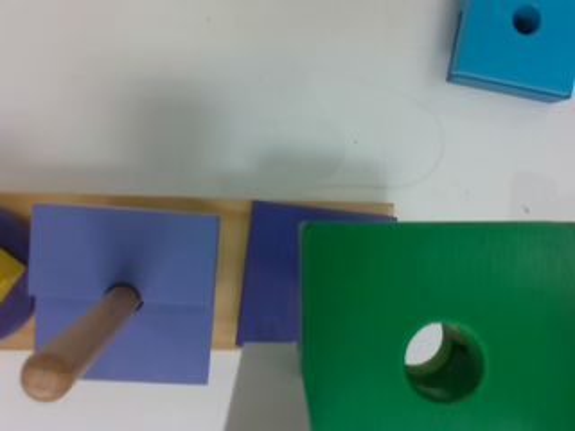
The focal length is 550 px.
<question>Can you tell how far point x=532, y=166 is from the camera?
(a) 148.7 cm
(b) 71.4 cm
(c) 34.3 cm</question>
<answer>(c)</answer>
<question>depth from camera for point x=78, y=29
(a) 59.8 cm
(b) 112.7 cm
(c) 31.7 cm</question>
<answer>(c)</answer>
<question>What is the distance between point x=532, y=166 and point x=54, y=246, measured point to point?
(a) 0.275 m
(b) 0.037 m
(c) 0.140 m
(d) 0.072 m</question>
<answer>(a)</answer>
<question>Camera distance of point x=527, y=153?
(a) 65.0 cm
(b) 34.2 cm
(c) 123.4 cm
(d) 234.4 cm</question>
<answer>(b)</answer>
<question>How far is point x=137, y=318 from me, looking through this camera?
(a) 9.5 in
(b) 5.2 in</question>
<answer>(a)</answer>
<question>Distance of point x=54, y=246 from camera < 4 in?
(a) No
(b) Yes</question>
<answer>(a)</answer>
